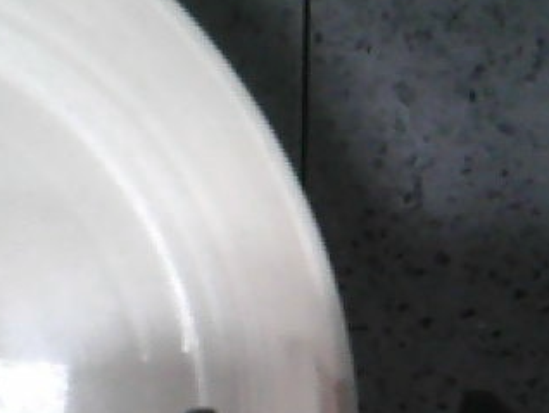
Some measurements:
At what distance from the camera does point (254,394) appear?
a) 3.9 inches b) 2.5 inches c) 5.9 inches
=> c
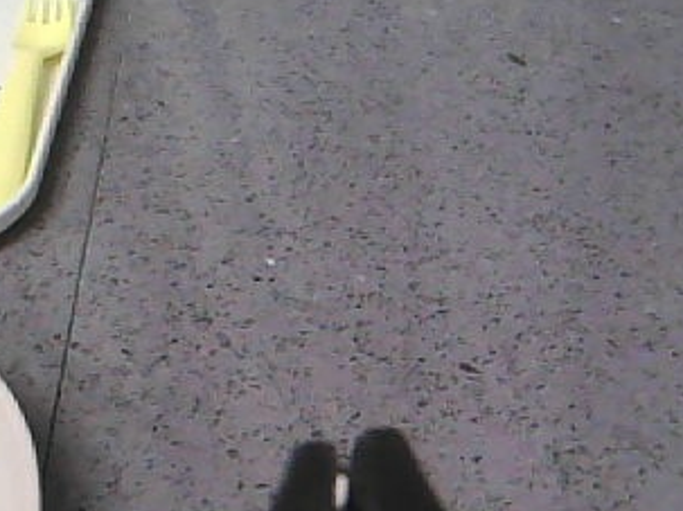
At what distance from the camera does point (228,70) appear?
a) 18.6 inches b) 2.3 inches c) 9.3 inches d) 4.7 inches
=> a
